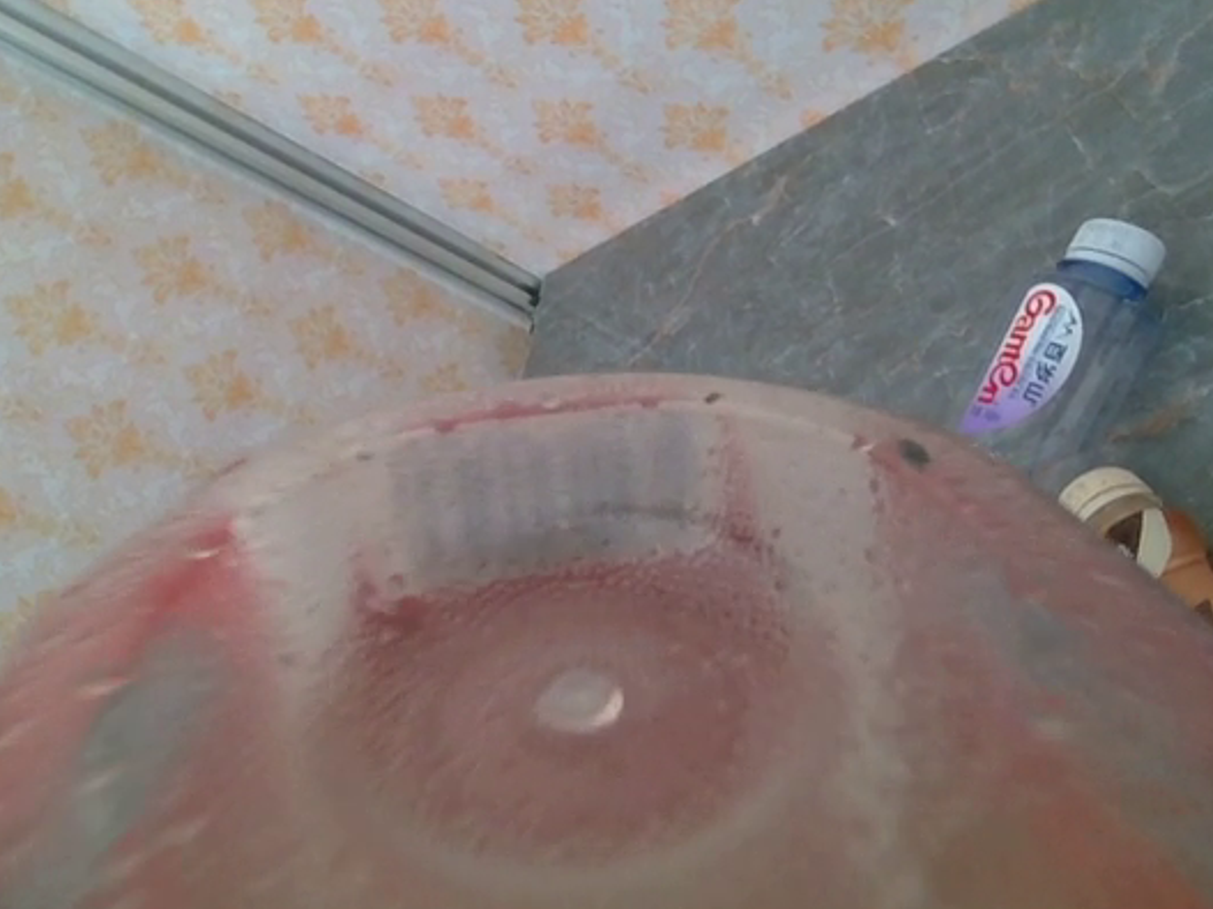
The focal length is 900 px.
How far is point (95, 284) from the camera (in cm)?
65.5
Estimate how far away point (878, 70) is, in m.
0.532
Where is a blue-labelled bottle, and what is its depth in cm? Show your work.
Location: (1076, 346)
Edge pixels: (1013, 314), (1134, 380)
Apparent size = sqrt((1134 - 1013)^2 + (380 - 314)^2) = 138 px
True size: about 5.1 cm
Depth = focal length * true size / apparent size = 900 * 5.1 / 138 = 33.3 cm
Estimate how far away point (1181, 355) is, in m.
0.342
